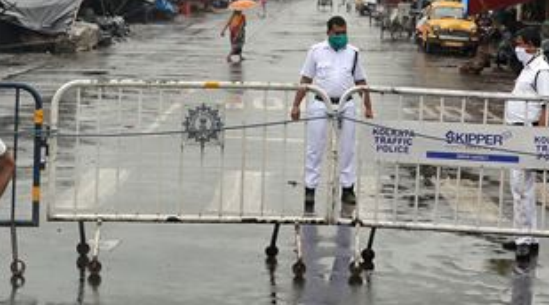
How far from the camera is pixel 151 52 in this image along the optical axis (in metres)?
42.2

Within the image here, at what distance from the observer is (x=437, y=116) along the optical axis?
12.1 meters

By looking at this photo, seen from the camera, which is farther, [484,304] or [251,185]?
[251,185]

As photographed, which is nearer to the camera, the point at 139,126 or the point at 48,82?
the point at 139,126

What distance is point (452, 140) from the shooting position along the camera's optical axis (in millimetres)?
10496

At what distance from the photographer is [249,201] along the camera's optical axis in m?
12.6

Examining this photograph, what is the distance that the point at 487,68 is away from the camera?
4015cm

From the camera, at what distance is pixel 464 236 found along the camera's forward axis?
38.7ft

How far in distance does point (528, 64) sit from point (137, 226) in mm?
3563

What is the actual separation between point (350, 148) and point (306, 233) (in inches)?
52.2

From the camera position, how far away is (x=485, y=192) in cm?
1419

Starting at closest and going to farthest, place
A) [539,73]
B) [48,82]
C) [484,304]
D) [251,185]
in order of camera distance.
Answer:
[484,304] < [539,73] < [251,185] < [48,82]

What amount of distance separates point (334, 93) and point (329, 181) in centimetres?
239

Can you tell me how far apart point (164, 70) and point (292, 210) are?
857 inches

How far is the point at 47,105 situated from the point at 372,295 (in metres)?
14.6

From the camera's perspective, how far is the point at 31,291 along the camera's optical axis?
9408 mm

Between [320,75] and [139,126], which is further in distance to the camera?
[320,75]

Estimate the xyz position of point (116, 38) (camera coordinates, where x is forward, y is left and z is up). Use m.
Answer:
(49.71, 5.70, 4.13)

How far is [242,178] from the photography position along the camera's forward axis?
10.9m

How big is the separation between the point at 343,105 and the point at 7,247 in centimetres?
287

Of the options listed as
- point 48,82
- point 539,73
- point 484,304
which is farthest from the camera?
point 48,82

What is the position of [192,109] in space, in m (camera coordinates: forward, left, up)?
(10.78, 0.64, 0.34)

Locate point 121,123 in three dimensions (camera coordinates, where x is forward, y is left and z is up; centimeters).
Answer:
(1146, 127, 24)
